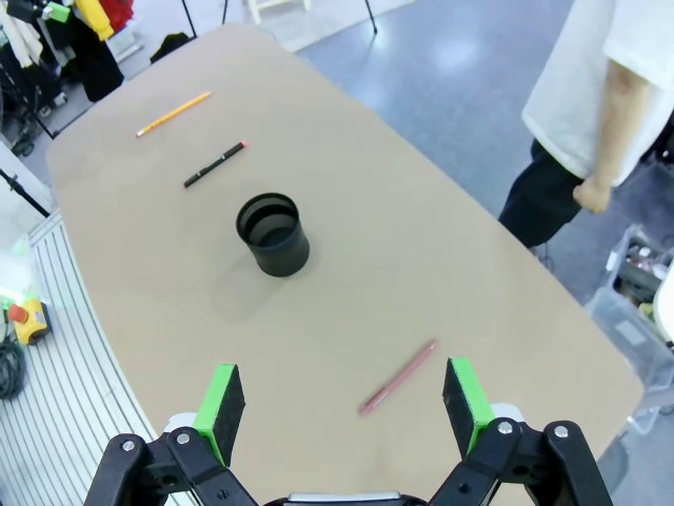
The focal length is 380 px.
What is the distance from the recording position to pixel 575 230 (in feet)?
5.010

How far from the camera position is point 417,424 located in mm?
459

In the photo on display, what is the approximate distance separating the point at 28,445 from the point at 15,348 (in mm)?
231

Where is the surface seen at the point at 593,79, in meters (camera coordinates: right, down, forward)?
(0.451, -0.323, 0.509)

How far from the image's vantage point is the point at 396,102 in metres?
1.902

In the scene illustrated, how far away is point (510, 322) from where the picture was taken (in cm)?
50.0

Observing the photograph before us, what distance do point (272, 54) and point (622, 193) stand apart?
6.038ft

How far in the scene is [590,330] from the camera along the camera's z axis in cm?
48.2

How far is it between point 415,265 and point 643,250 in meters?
1.310

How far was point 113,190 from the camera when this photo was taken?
64.7cm

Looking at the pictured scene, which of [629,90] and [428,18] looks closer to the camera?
[629,90]

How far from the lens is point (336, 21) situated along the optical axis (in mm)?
2262

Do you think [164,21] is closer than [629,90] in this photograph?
No

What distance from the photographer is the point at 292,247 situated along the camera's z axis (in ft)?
1.616

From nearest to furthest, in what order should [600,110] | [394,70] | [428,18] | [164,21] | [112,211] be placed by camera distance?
1. [600,110]
2. [112,211]
3. [394,70]
4. [428,18]
5. [164,21]

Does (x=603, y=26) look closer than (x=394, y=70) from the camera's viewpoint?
Yes

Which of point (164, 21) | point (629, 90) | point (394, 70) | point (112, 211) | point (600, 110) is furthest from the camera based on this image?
point (164, 21)

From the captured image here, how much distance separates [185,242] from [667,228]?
86.57 inches

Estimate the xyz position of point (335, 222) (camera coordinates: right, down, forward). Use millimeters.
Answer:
(-2, -62, 581)

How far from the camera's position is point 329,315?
1.723 feet

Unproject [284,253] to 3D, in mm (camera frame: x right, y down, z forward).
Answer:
(-67, -13, 491)

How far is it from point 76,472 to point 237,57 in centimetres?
97.1

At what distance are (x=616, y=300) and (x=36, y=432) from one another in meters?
1.858
